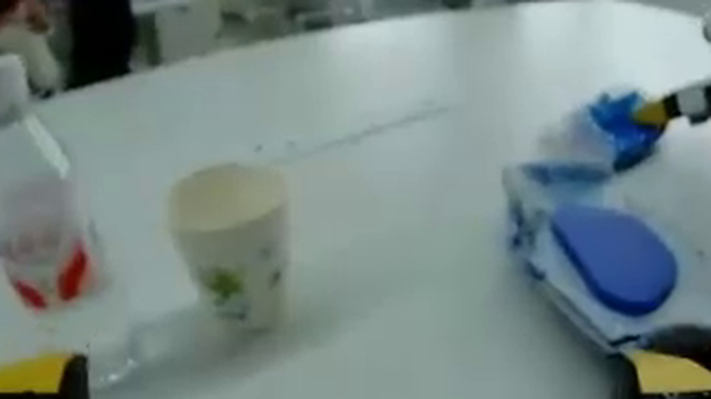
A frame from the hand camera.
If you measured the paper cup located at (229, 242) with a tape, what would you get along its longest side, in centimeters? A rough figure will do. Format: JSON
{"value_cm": 9}
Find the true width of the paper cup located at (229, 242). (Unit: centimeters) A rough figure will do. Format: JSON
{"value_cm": 6}
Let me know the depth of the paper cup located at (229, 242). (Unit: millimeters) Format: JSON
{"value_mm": 207}
